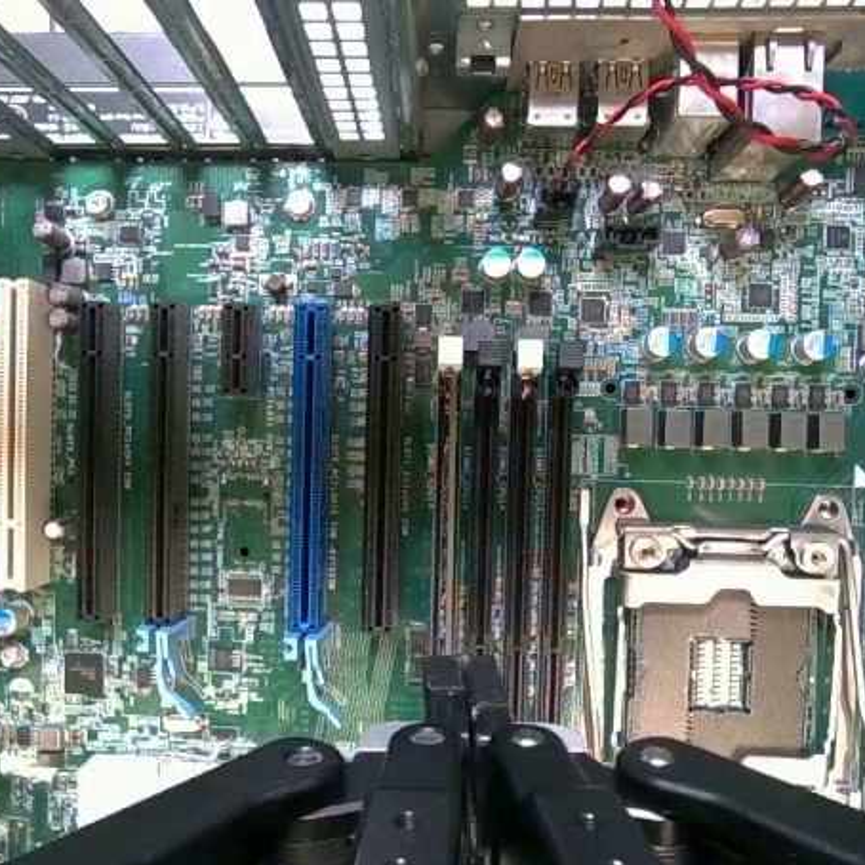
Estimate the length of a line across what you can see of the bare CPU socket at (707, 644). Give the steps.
Physical span ~ 6.6 cm
Endpoints: (616, 648), (854, 638)
Apparent span = sqrt((854 - 616)**2 + (648 - 638)**2) = 238 px
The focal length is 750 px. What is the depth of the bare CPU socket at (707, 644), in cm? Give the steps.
Distance = focal length * physical span / apparent span = 750 * 6.6 / 238 = 20.8 cm
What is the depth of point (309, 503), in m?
0.208
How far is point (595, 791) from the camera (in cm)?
9.2
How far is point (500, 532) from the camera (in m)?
0.210
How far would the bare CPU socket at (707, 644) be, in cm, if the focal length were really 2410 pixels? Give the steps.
Distance = focal length * physical span / apparent span = 2410 * 6.6 / 238 = 66.8 cm
